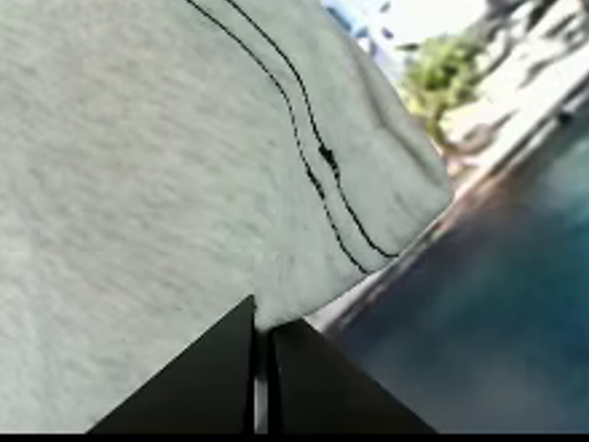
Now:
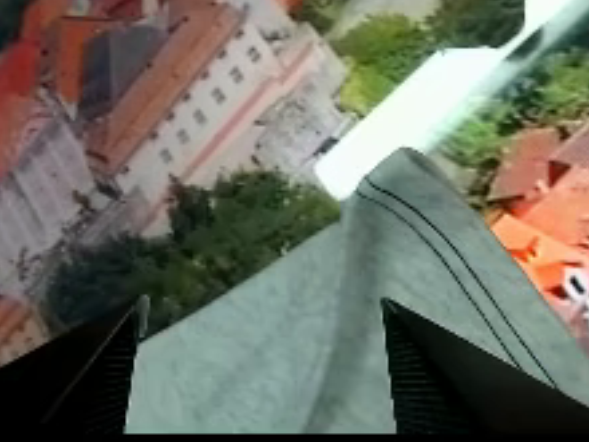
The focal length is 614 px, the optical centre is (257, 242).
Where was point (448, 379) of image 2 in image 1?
on the gripper
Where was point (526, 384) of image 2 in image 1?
on the gripper
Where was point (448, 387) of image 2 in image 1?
on the gripper
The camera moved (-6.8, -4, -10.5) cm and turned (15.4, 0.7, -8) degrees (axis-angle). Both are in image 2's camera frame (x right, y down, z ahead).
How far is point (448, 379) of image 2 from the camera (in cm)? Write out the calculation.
In image 1: it moves with the camera, so can't triangulate
Depth ≈ 8.8 cm
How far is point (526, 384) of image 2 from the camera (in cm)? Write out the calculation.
In image 1: it moves with the camera, so can't triangulate
Depth ≈ 8.5 cm
